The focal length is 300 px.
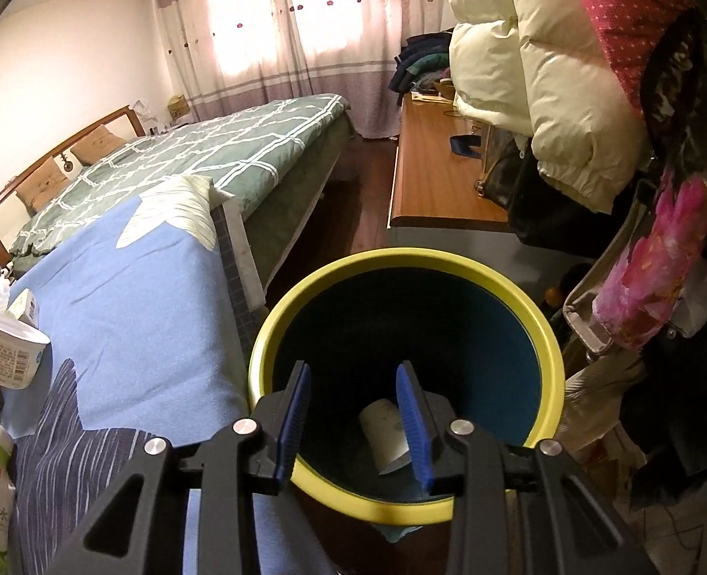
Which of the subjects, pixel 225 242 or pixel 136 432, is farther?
pixel 225 242

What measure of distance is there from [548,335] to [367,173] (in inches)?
89.10

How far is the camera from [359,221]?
1794mm

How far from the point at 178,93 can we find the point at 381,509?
3.88m

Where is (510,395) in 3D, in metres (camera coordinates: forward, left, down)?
(0.230, -0.140, 0.095)

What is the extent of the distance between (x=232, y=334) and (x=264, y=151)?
954 millimetres

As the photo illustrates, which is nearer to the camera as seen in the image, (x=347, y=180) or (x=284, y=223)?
(x=284, y=223)

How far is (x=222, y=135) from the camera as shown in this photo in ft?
4.52

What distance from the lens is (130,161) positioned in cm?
160.3

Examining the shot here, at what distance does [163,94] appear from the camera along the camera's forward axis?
7.829 ft

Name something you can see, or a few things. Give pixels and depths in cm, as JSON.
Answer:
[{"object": "yellow-rimmed bin", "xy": [549, 348], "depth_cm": 18.9}, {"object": "paper cup", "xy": [385, 437], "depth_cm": 30.4}]

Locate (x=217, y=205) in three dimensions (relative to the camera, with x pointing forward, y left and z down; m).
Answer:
(0.401, 0.201, -0.122)

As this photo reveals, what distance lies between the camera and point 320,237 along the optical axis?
1703mm

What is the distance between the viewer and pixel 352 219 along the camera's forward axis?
5.966 ft

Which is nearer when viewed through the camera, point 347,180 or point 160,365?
point 160,365

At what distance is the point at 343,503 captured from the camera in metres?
0.13

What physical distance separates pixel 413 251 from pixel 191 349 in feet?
0.69

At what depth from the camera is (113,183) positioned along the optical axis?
1.27m
